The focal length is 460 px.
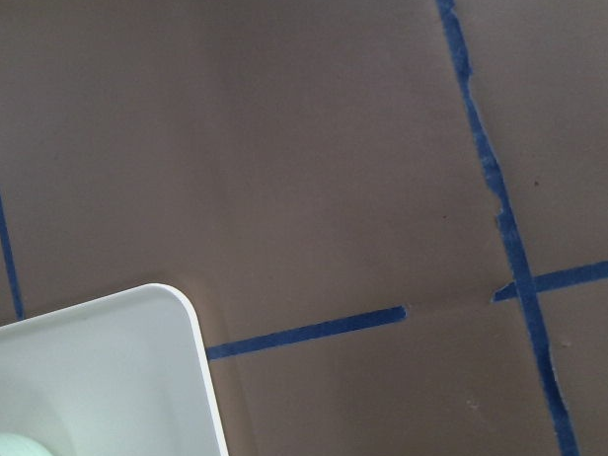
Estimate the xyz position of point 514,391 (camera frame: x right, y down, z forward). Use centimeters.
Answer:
(12.7, 9.9, 27.6)

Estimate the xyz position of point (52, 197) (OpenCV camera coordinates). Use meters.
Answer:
(-0.215, -0.026, 0.389)

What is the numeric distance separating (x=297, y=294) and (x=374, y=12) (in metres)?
0.20

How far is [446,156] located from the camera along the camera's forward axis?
29.0cm

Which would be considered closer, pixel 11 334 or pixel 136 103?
pixel 136 103

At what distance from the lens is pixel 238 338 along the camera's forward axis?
13.11 inches

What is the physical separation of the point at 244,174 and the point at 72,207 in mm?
160

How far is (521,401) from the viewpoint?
0.28 metres

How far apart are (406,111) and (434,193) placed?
57 millimetres

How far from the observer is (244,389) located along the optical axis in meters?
0.33

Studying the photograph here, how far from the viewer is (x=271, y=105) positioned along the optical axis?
32.7 centimetres

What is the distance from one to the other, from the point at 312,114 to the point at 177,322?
0.18 meters

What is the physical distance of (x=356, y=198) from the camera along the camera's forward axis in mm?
307

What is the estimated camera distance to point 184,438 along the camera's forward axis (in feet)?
1.12

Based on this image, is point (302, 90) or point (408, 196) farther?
point (302, 90)

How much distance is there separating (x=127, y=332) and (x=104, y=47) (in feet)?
0.76

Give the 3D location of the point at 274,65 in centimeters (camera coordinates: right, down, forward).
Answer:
(-2.1, -11.6, 32.7)

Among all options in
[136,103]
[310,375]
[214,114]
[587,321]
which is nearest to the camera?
[587,321]

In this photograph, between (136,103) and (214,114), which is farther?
(136,103)

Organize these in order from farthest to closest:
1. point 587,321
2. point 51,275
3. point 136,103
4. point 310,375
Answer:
point 51,275
point 136,103
point 310,375
point 587,321

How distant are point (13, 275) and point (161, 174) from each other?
17.5 centimetres

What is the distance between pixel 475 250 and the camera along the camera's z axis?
28.4cm

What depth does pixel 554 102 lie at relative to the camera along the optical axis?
0.889ft
